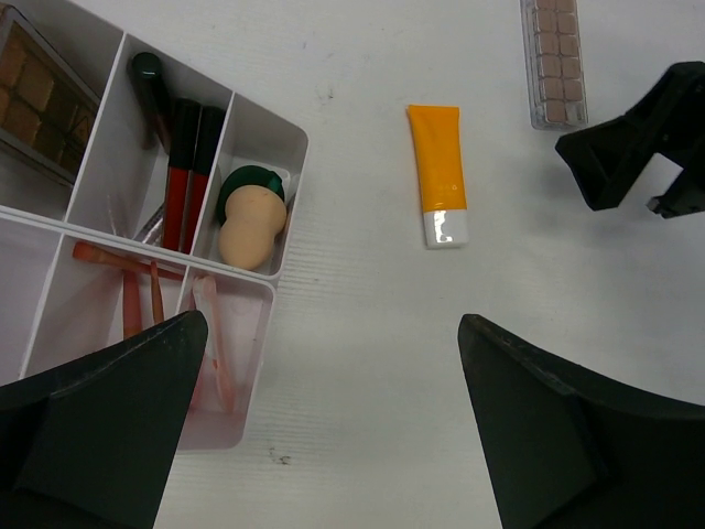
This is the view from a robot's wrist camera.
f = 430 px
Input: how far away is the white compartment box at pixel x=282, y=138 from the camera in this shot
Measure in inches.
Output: Looks like 10.5 in.
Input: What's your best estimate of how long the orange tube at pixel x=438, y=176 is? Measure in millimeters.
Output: About 115 mm.
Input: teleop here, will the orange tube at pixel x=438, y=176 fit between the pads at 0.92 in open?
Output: no
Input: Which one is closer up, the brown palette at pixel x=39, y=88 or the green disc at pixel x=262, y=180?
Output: The closer one is the brown palette.
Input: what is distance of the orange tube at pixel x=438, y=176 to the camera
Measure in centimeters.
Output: Close to 33.3 cm.
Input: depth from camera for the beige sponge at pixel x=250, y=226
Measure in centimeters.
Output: It's about 25.0 cm away.
